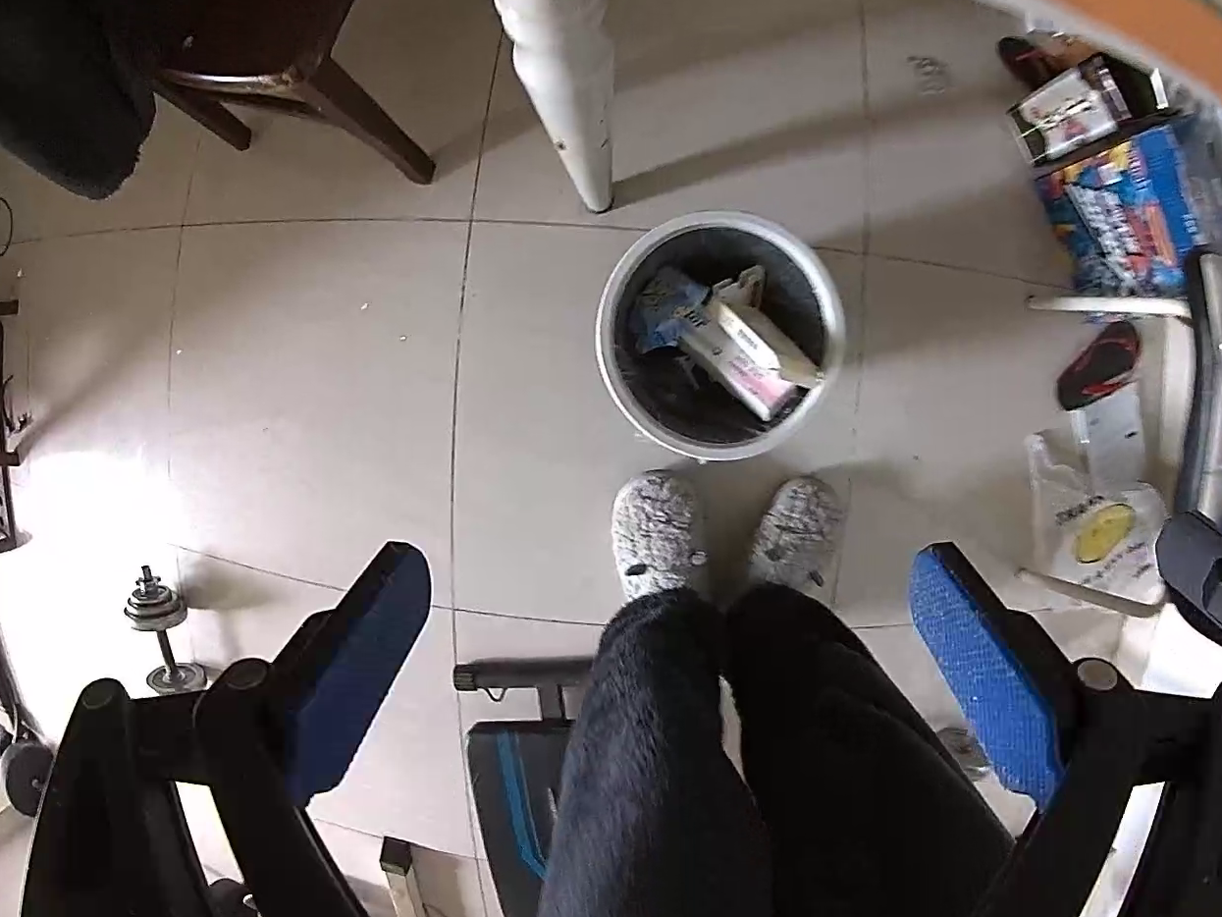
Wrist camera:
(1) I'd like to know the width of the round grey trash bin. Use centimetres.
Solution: 24.2 cm
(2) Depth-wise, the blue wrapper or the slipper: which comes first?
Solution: the blue wrapper
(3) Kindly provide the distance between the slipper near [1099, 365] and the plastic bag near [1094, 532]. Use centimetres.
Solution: 29.0 cm
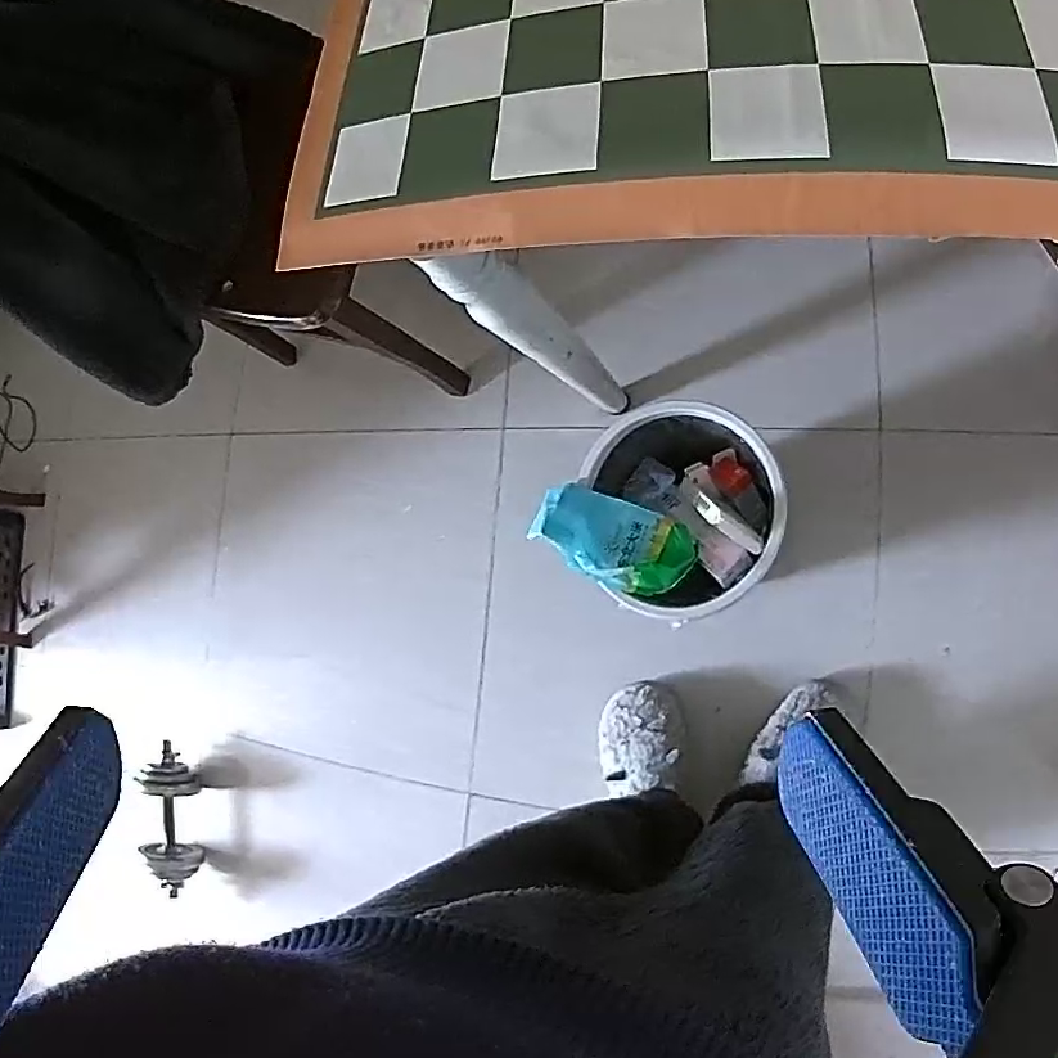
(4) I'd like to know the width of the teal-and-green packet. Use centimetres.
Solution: 10.1 cm
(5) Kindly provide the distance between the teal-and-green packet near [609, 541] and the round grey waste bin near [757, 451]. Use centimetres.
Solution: 19.3 cm
